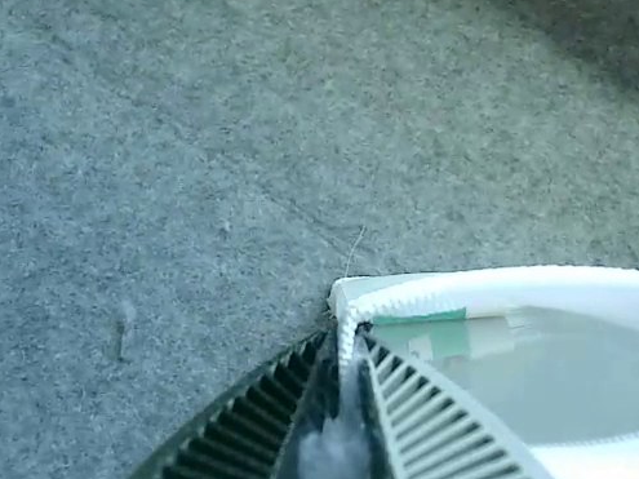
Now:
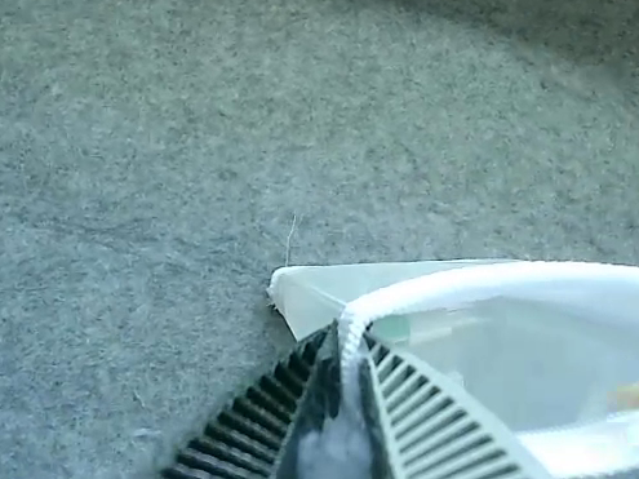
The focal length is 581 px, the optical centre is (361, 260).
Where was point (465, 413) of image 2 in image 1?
on the gripper
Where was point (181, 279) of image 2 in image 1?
hidden
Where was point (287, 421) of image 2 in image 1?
on the gripper
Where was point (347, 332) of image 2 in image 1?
moved
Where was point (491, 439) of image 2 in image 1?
on the gripper
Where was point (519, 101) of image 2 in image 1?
out of view
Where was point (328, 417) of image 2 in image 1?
on the gripper
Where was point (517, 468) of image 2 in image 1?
on the gripper
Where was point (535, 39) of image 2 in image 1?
out of view
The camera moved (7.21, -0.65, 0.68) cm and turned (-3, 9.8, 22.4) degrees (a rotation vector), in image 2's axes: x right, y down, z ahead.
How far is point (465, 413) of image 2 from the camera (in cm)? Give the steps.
Match in image 1: it moves with the camera, so can't triangulate
Estimated depth ≈ 9.5 cm
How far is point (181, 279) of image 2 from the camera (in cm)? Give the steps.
Match in image 1: hidden, so can't triangulate
Estimated depth ≈ 33.6 cm
